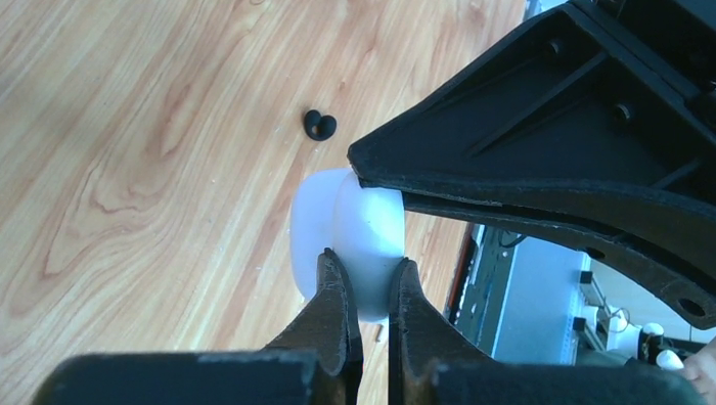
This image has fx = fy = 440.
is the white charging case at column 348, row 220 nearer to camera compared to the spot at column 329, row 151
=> yes
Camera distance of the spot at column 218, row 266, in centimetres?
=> That's 29.0 centimetres.
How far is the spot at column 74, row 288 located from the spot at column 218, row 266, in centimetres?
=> 8.1 centimetres or so.
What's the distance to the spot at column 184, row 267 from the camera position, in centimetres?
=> I'd estimate 27.2 centimetres.
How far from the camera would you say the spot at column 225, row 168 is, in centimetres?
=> Somewhere near 29.3 centimetres.
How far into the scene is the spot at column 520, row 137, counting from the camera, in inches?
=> That's 5.1 inches.
